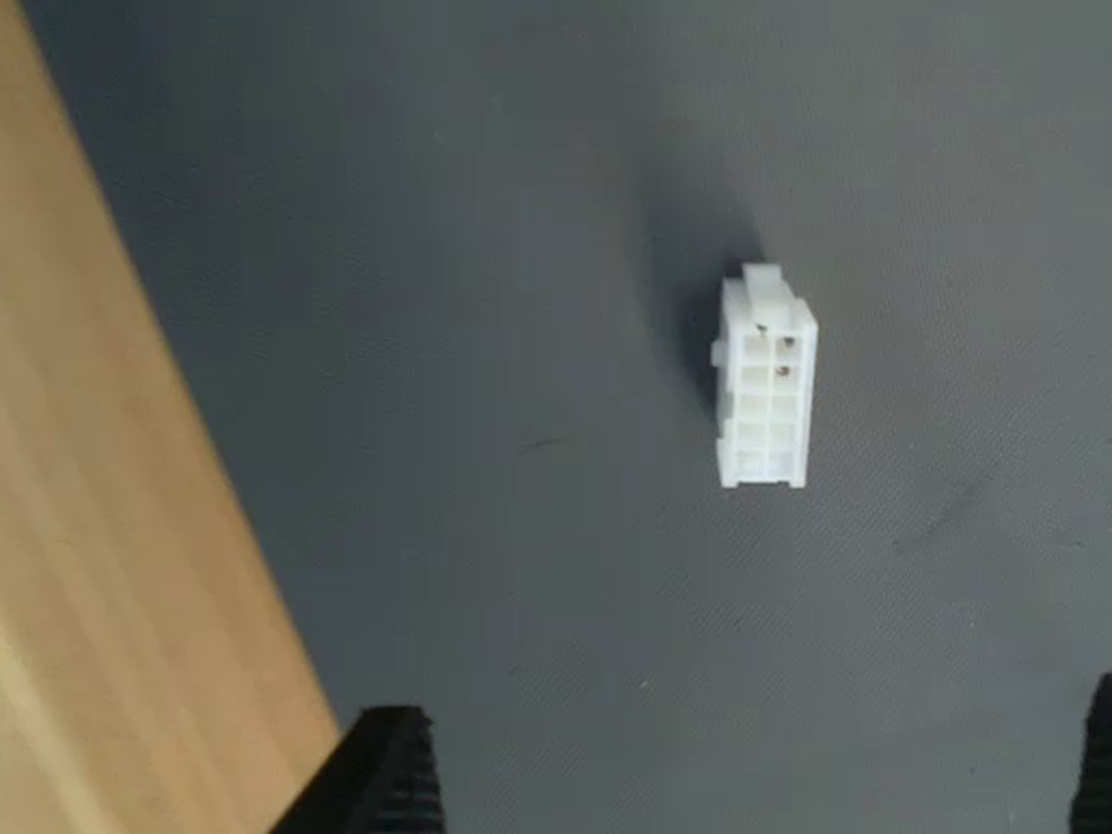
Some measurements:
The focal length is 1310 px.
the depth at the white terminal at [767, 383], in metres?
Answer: Roughly 0.18 metres
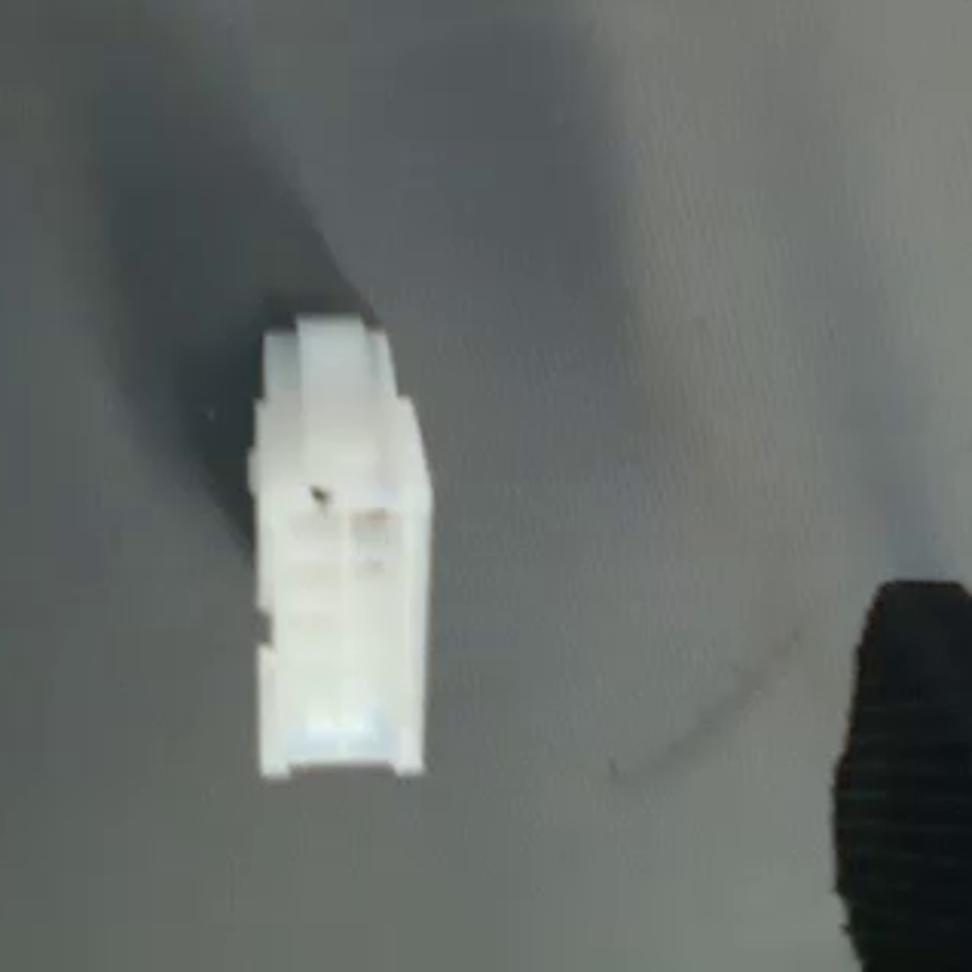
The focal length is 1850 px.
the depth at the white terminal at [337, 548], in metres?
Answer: Roughly 0.13 metres
